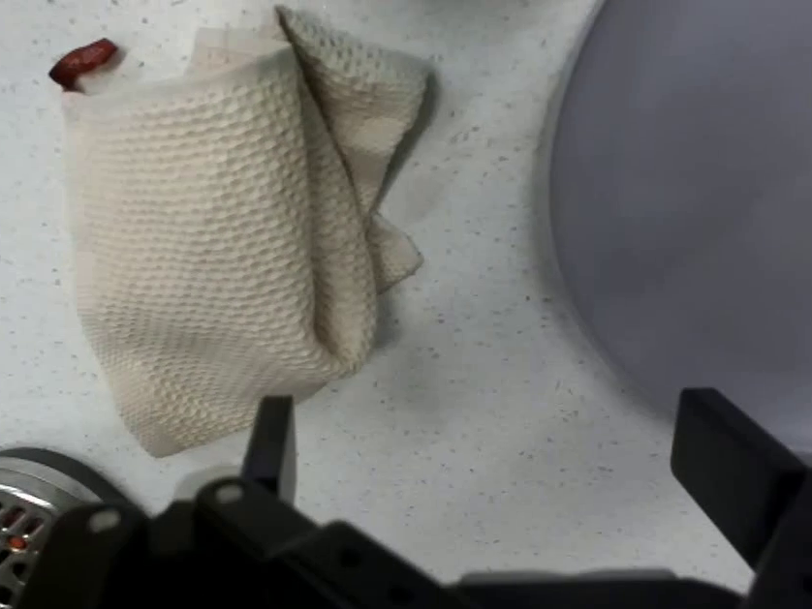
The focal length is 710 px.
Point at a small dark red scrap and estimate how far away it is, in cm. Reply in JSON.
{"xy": [82, 63], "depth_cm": 29.1}
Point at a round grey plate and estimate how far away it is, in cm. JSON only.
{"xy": [752, 224], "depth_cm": 28.7}
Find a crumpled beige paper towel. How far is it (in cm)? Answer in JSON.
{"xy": [220, 231], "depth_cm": 25.6}
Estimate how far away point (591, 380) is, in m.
0.340
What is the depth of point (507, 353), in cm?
34.0
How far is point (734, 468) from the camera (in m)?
0.135
